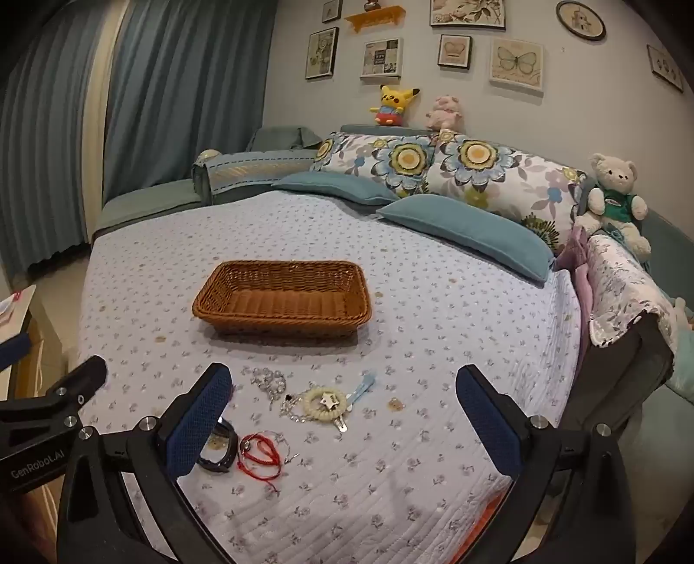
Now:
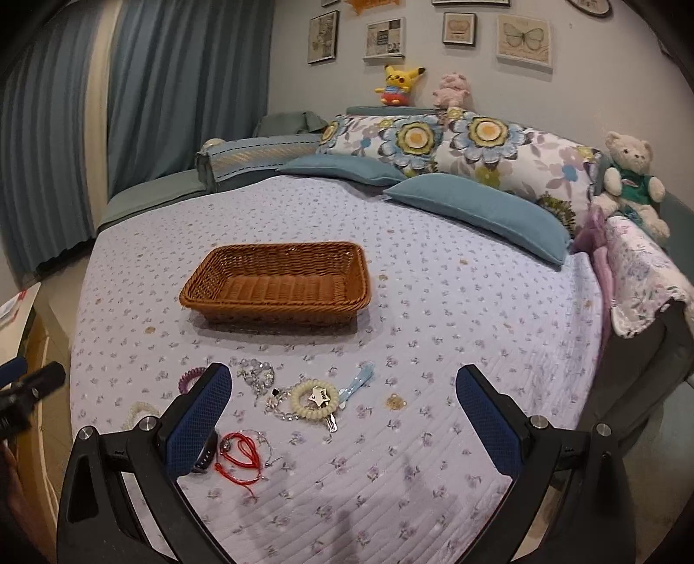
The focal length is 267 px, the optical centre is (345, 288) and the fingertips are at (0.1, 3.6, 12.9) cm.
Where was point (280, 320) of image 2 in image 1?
[288, 333]
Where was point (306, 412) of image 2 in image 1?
[318, 414]
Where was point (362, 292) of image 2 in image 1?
[363, 309]
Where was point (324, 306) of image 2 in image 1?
[330, 321]
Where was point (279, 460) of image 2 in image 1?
[297, 457]
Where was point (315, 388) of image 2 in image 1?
[325, 393]
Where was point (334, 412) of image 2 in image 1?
[342, 413]
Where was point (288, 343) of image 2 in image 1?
[296, 353]
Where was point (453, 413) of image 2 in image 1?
[446, 414]
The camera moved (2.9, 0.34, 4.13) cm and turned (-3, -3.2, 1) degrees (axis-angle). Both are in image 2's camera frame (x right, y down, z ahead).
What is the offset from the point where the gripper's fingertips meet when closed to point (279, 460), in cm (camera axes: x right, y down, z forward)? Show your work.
In image 1: (297, 457)
Lens distortion: too large to triangulate
Depth by eye: about 21.4 cm
Right of the camera: about -6.4 cm
Down from the camera: about 16.7 cm
From the fingertips = (right, down, depth) - fingertips = (-6.4, 16.7, 21.4) - (0.1, 3.6, 12.9) = (-6.5, 13.1, 8.5) cm
Between the fingers? no
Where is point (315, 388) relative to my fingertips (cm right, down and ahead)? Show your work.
In image 1: (325, 393)
Lens distortion: small
With the camera's turn undone = (325, 393) rotated by (3, 3.2, -1) degrees = (342, 377)
Disparity in x = 342 - 315 = 27 px
Pixels from centre = 342 - 345 = -3 px
Depth = (focal length * move right - pixels from centre * move ahead) / disparity = (267 * 2.9 - (-3) * 4.13) / 27 = (774.3 - (-12.39)) / 27 = 786.69 / 27 = 29.1 cm
Right of the camera: about -3.4 cm
Down from the camera: about 11.4 cm
From the fingertips = (right, down, depth) - fingertips = (-3.4, 11.4, 29.1) - (0.1, 3.6, 12.9) = (-3.5, 7.8, 16.2) cm
Between the fingers? no
